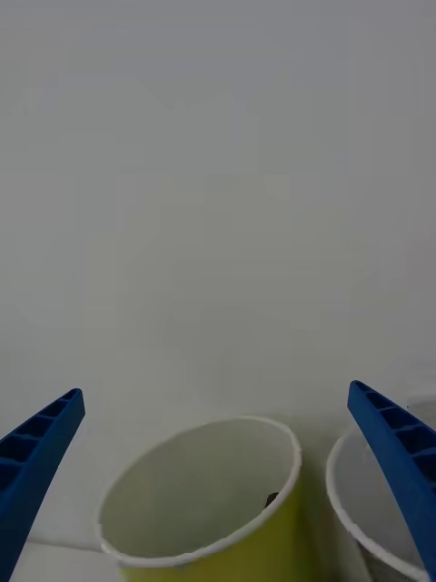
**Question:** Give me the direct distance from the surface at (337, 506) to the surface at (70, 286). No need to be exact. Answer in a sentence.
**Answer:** Taking depth into account, the surface at (337, 506) and the surface at (70, 286) are 399 mm apart.

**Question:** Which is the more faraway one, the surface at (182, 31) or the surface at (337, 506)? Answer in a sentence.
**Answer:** Seen from the camera, of the surface at (182, 31) and the surface at (337, 506) the further one is the surface at (182, 31).

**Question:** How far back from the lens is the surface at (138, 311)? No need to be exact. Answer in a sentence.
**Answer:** In camera coordinates, the surface at (138, 311) has a depth of 441 mm.

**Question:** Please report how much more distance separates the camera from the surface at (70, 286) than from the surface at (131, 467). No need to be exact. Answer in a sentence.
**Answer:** Measured from the camera, the surface at (70, 286) sits behind the surface at (131, 467) by 80 mm.

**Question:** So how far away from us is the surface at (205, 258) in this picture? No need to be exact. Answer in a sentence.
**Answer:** Measured from the camera, the surface at (205, 258) is 380 mm away.

